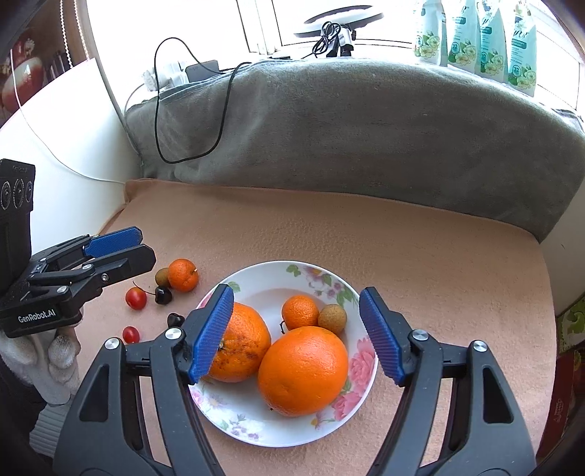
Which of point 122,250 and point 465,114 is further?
point 465,114

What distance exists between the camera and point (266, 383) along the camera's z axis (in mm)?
129

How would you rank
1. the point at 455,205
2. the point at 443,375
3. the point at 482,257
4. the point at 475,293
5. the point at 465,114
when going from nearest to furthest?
the point at 443,375, the point at 465,114, the point at 475,293, the point at 482,257, the point at 455,205

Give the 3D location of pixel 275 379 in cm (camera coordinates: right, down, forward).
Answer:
(-1.2, 9.9, 12.7)

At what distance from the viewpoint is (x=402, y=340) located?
0.069 m

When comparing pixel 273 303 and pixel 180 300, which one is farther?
pixel 180 300

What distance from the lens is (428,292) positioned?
0.200 m

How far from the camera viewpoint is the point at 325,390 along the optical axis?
0.398 feet

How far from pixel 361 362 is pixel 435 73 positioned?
271 mm

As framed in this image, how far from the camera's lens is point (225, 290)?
0.355 feet

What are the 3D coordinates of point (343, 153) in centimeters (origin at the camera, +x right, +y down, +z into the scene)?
(5.7, -8.8, 24.4)

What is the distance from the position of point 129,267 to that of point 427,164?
29.4cm

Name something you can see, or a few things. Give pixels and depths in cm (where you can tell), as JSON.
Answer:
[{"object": "bench", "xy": [420, 234], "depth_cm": 24.3}, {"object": "small loose fruits", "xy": [182, 275], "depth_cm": 24.3}, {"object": "flowered plate", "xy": [278, 436]}]

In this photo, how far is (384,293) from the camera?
0.700 ft

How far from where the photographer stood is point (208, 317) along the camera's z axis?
8.6 centimetres

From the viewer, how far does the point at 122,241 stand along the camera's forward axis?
15.6 cm

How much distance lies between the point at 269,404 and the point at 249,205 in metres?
0.276

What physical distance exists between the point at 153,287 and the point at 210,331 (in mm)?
257
